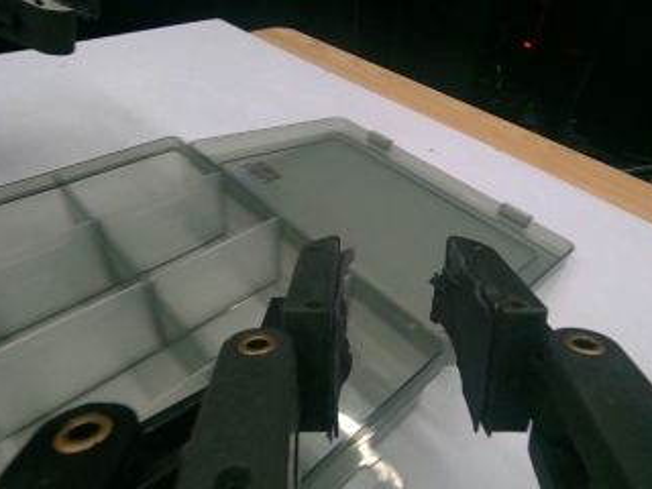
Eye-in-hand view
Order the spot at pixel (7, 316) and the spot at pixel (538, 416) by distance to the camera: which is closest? spot at pixel (538, 416)
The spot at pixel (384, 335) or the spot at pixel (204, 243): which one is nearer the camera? spot at pixel (384, 335)
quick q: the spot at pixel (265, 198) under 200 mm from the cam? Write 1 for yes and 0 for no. 0
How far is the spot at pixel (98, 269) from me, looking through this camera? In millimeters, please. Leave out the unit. 215
